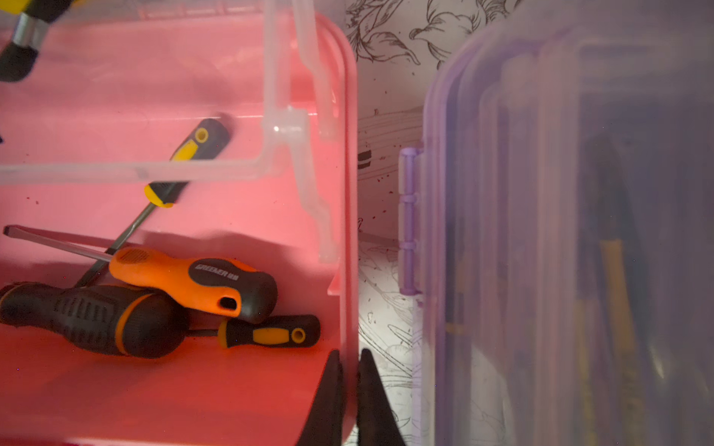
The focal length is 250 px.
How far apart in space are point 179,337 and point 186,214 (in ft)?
0.227

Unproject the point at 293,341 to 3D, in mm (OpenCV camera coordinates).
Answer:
(-38, 65, 149)

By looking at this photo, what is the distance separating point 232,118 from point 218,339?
0.418ft

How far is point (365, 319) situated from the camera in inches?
6.41

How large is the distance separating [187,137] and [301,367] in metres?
0.142

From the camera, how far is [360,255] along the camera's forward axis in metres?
0.161

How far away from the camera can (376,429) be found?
62 millimetres

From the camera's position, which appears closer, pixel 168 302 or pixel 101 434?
pixel 101 434

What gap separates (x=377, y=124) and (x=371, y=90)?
0.80 inches

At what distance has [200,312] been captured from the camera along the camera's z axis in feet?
0.521

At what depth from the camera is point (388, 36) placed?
15.9 centimetres

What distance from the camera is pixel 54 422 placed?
10.8 centimetres

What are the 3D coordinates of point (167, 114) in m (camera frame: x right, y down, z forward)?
(-0.113, -0.060, 0.147)

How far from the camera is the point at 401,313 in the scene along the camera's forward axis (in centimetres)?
16.2

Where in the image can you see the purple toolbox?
[503,233]

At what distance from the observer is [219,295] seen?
0.454 ft
